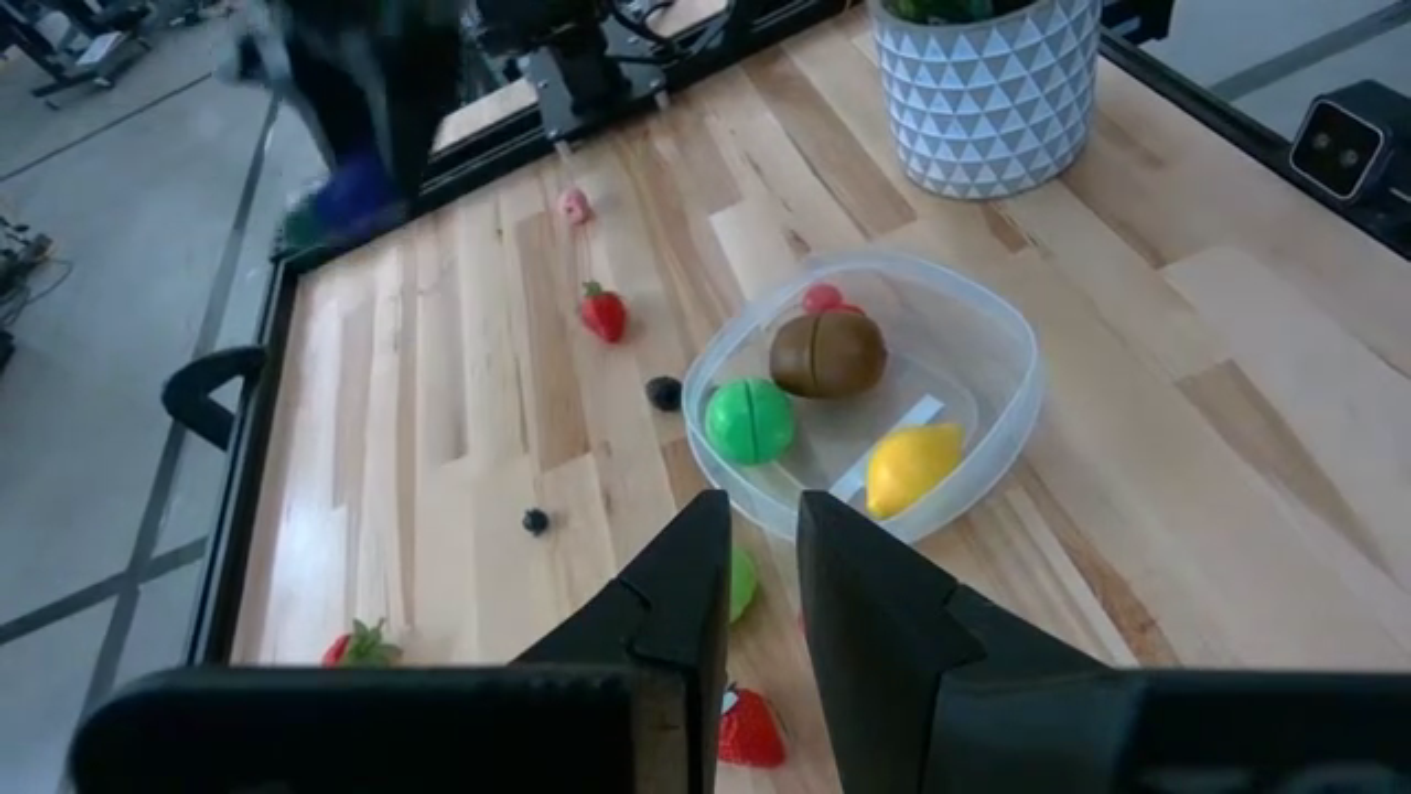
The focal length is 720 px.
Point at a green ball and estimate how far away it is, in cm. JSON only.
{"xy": [752, 409], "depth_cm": 37.4}
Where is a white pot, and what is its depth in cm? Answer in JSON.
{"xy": [986, 80], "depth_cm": 40.7}
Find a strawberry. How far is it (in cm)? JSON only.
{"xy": [752, 742], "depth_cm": 31.4}
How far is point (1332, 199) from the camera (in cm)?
38.6
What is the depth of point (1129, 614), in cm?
31.1
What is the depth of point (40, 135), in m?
4.50
